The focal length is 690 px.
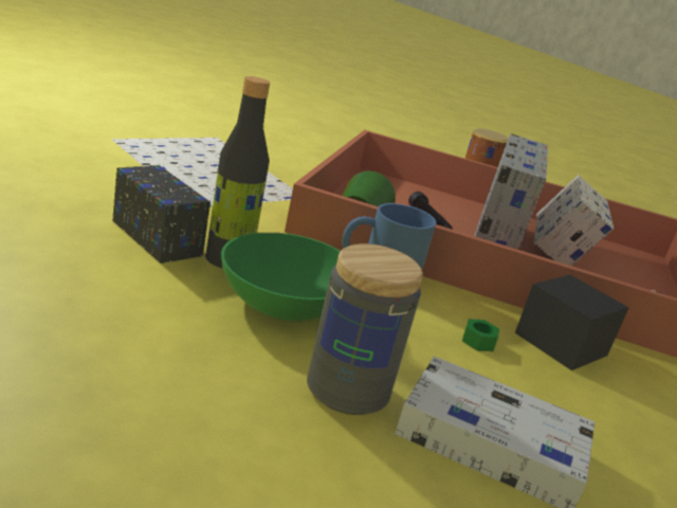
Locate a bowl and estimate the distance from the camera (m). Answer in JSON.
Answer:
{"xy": [280, 273], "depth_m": 0.851}

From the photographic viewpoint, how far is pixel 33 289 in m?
0.727

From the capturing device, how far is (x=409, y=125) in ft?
5.789

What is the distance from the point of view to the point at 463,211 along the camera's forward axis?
1.238 meters

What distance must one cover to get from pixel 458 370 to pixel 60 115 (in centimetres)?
91.8

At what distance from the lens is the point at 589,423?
0.653 meters

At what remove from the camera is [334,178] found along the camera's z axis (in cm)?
116.1

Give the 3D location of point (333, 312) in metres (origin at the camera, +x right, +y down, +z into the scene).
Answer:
(-0.004, 0.052, 0.616)

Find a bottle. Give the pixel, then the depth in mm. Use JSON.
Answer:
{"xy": [240, 173], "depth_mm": 805}

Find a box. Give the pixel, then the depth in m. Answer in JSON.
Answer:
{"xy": [161, 213], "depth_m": 0.813}

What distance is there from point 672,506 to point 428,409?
0.239m

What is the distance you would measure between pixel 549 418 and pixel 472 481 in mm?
103

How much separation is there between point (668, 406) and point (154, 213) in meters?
0.634

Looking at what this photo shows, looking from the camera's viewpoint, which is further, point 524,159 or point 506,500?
point 524,159

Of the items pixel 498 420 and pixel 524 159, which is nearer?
pixel 498 420

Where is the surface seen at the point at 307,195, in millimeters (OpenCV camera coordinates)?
(-44, -82, 966)

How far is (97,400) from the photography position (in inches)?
23.37

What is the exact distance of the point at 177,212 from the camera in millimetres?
816

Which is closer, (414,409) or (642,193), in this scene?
(414,409)

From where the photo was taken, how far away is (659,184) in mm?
1754
